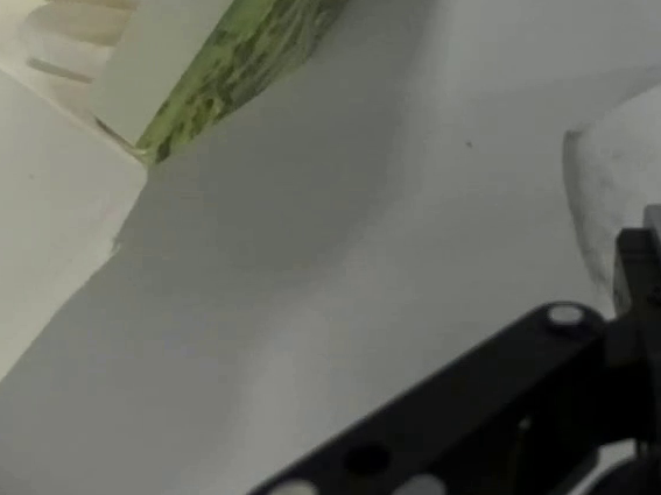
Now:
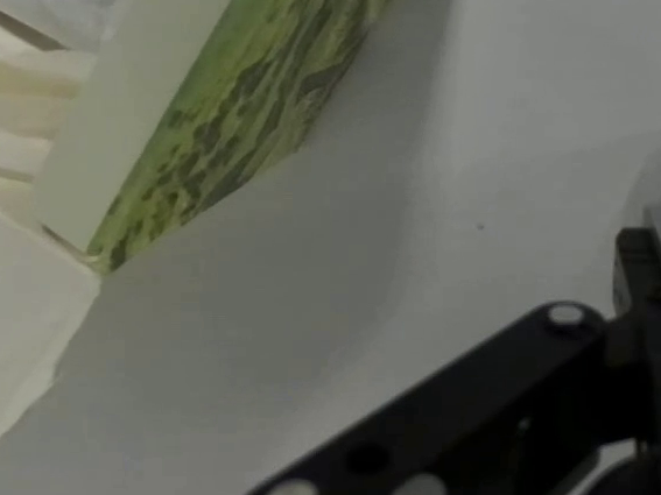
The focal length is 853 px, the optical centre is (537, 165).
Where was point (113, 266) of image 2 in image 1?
[159, 159]
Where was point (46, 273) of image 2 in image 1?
[100, 163]
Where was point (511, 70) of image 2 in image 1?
[505, 2]
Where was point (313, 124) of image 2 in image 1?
[319, 39]
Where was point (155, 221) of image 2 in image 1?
[194, 123]
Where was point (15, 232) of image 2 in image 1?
[74, 126]
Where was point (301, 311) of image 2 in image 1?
[299, 208]
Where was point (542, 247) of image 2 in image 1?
[522, 165]
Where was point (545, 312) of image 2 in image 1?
on the gripper
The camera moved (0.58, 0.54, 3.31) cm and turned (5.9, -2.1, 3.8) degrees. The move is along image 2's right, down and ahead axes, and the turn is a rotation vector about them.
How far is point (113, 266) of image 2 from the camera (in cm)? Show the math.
Match in image 1: (159, 159)
Lens distortion: small
Without the rotation = (159, 159) rotated by (-5.9, 2.1, -3.8) degrees = (197, 270)
Parallax in x = 197 - 113 = 84 px
Pixels from centre = 197 - 537 = -340 px
Depth = (focal length * move right - pixels from centre * move ahead) / parallax = (853 * 0.58 - (-340) * 3.31) / 84 = (494.74 - (-1125.4)) / 84 = 1620.14 / 84 = 19.3 cm
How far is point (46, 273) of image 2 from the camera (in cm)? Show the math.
Match in image 1: (100, 163)
Lens distortion: small
Without the rotation = (100, 163) rotated by (-5.9, 2.1, -3.8) degrees = (140, 278)
Parallax in x = 140 - 46 = 94 px
Pixels from centre = 140 - 537 = -397 px
Depth = (focal length * move right - pixels from centre * move ahead) / parallax = (853 * 0.58 - (-397) * 3.31) / 94 = (494.74 - (-1314.07)) / 94 = 1808.81 / 94 = 19.2 cm
